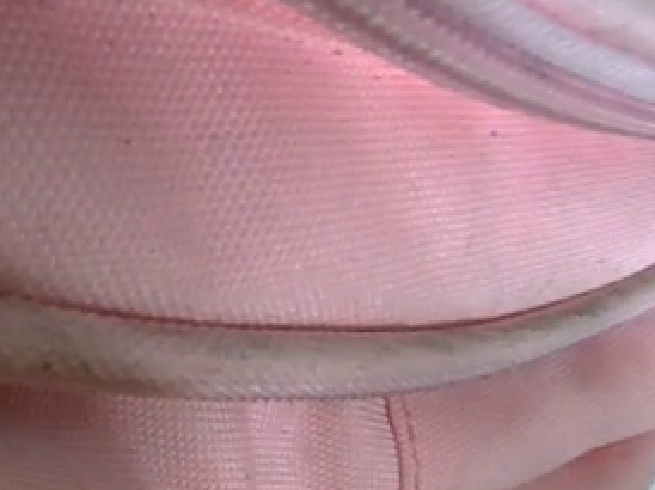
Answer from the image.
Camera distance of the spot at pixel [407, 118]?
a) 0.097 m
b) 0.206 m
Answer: a
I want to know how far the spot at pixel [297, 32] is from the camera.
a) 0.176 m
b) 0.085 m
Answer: b
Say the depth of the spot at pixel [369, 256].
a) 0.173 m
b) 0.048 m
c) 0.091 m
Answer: c
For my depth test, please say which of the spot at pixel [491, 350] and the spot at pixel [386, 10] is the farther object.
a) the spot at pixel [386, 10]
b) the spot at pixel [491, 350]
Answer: b
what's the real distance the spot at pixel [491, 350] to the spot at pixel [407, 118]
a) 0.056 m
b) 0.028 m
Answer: b
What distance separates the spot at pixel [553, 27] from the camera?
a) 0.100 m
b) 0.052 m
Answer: a
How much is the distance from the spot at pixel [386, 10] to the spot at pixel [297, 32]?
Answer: 0.008 m
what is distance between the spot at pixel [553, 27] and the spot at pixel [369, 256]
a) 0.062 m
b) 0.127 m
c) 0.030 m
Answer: c
